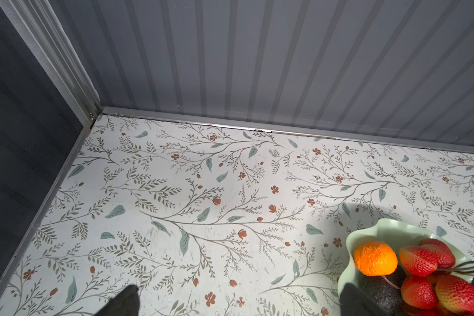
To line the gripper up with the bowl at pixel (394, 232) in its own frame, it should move 0.25 metres right and 0.13 metres down.
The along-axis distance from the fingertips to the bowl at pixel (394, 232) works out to 0.19 metres.
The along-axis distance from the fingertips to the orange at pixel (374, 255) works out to 0.14 metres.
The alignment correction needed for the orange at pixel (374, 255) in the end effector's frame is 0.19 metres right and 0.13 metres down.
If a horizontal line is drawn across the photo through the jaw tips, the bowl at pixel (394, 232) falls above it.
